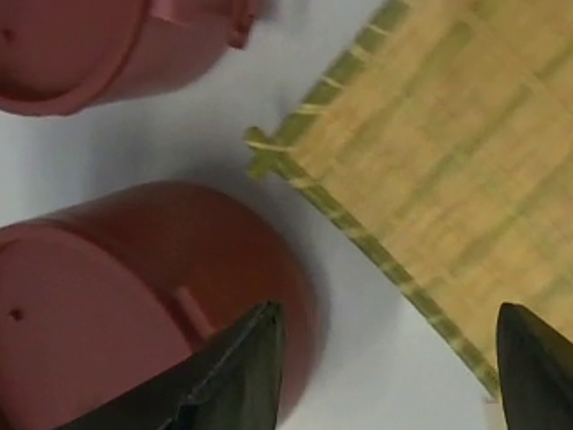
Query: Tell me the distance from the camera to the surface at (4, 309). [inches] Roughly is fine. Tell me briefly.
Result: About 13 inches from the camera.
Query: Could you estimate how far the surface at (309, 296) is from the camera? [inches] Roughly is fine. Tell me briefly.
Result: 13 inches from the camera.
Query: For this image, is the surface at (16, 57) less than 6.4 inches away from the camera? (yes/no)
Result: no
